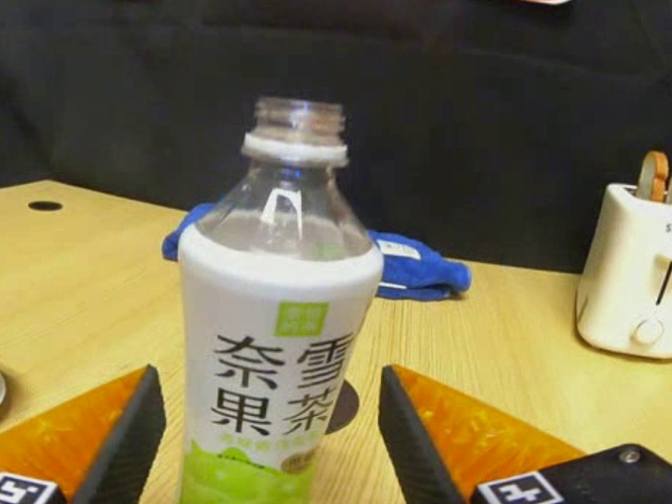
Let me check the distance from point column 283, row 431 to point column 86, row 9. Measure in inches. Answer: approximately 31.6 in
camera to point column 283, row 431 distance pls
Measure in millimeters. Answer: approximately 142 mm
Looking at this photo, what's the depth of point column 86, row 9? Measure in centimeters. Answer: approximately 60.7 cm
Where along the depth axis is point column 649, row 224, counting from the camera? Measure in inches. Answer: approximately 13.4 in
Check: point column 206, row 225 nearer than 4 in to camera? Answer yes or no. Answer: no
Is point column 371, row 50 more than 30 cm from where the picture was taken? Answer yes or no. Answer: yes
